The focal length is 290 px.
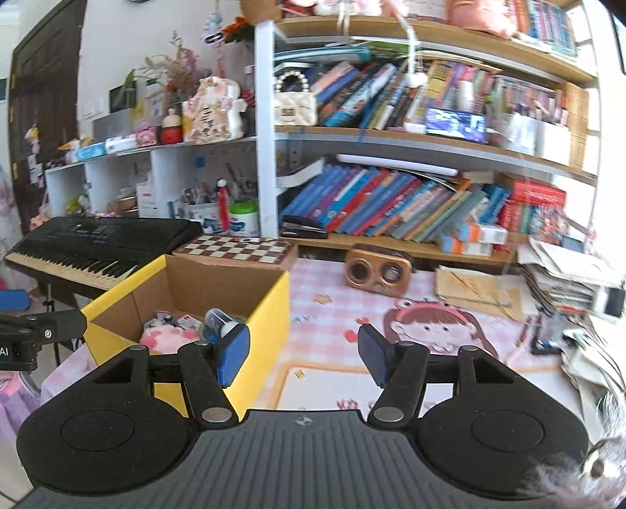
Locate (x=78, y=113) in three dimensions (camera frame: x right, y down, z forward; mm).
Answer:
(-1181, -778, 1060)

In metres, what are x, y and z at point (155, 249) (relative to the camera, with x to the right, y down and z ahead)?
(-0.379, -0.028, 0.692)

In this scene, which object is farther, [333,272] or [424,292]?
[333,272]

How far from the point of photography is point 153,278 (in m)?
0.454

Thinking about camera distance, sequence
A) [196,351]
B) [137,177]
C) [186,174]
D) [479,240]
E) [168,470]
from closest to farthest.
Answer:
[168,470], [196,351], [479,240], [186,174], [137,177]

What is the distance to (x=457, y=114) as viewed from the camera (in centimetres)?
55.7

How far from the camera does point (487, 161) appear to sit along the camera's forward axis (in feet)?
2.325

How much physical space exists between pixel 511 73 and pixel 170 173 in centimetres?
111.1

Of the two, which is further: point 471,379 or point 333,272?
point 333,272

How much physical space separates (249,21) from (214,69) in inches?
13.77

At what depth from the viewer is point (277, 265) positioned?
0.613m

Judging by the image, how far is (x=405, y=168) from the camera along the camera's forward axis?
68.4cm

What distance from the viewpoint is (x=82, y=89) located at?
39.50 inches

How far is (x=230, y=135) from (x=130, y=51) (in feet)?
2.899

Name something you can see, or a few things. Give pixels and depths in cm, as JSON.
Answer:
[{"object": "pink desk mat", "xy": [447, 327], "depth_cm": 47.4}]

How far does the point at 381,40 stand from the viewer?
48.2 centimetres

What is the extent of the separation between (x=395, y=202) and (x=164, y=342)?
0.631 metres

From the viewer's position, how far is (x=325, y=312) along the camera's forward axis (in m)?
0.530
